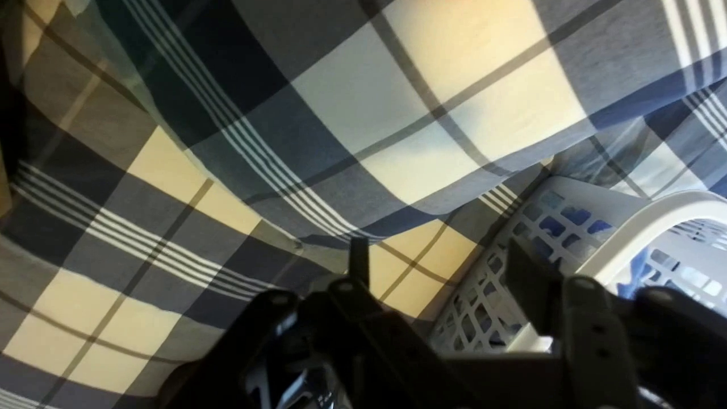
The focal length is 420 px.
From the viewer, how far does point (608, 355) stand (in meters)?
0.087

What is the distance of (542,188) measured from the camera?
0.598 m

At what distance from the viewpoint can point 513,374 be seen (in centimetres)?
9.0

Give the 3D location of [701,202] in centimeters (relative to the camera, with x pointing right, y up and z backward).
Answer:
(27.6, 0.4, -34.4)

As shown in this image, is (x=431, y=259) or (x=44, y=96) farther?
(x=431, y=259)

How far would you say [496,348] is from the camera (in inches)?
20.13

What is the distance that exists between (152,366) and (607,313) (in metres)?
0.640

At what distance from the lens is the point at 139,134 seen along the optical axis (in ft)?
1.489

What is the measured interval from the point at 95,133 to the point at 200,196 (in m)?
0.124

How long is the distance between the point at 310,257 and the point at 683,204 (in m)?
0.420

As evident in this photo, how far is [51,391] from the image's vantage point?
0.566 meters

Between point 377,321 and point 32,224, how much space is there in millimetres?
530

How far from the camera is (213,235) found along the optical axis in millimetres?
525

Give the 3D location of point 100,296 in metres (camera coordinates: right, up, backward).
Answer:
(-0.334, -0.112, -0.525)

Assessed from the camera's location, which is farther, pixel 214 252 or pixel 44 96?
pixel 214 252

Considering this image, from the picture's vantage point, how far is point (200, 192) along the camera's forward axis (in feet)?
1.632

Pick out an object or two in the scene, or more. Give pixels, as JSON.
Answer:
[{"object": "pillow", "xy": [398, 108]}]

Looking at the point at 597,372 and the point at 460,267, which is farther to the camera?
the point at 460,267
